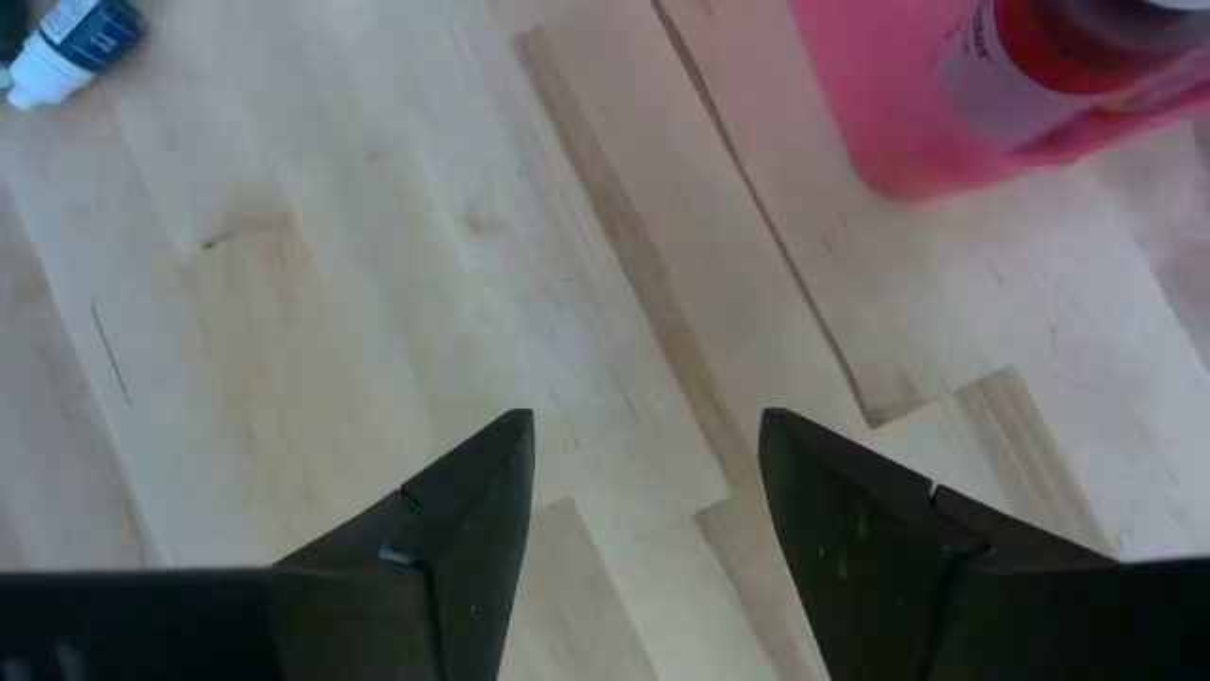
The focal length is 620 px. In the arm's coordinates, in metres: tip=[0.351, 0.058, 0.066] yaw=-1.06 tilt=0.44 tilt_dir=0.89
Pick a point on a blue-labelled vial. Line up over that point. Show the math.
Blue-labelled vial: pixel (76, 44)
Going straight down, the gripper lands at: (682, 416)
Offset right in the picture ≈ -0.188 m
Offset up in the picture ≈ 0.116 m
Picture right, in the arm's axes = (cos(yaw), sin(yaw)) = (cos(-1.06), sin(-1.06)) = (0.489, -0.872)
Picture up, in the arm's axes = (-sin(yaw), cos(yaw)) = (0.872, 0.489)
Move = offset right × picture right + offset up × picture up = -0.188 × (0.489, -0.872) + 0.116 × (0.872, 0.489) = (0.009, 0.221) m
New position = tip + move = (0.351, 0.058) + (0.009, 0.221) = (0.360, 0.279) m
Distance to move = √(0.009² + 0.221²) = 0.221 m
Lined up before moving (within 0.02 m)? 0.221 ≥ 0.02, so no
